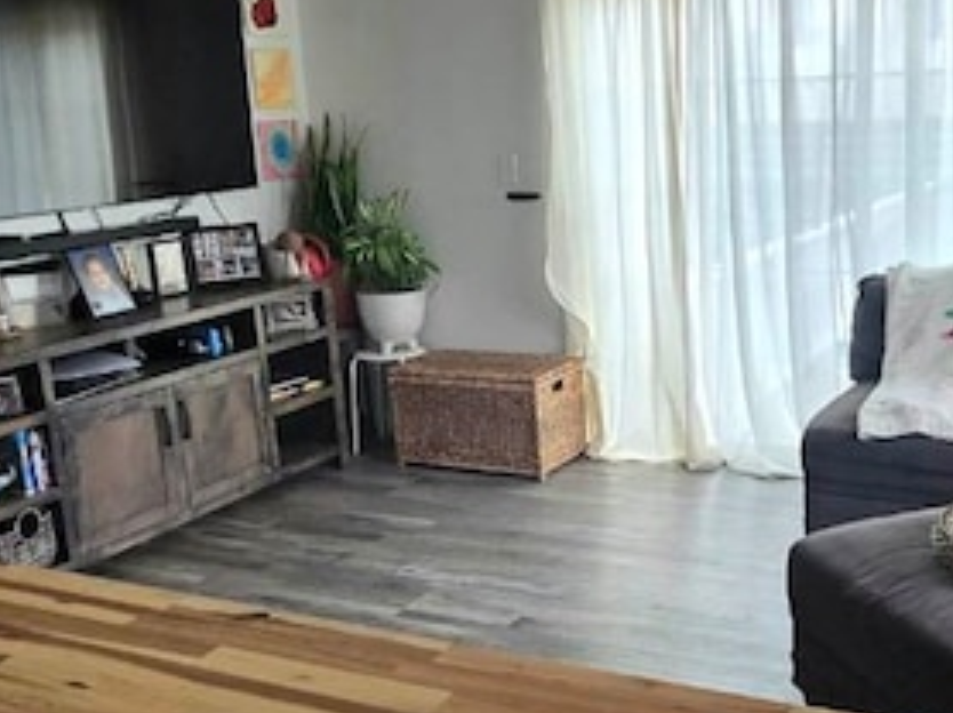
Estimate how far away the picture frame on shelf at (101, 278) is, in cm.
390.0
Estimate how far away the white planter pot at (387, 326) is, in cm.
480.9
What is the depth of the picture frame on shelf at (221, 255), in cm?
441.8
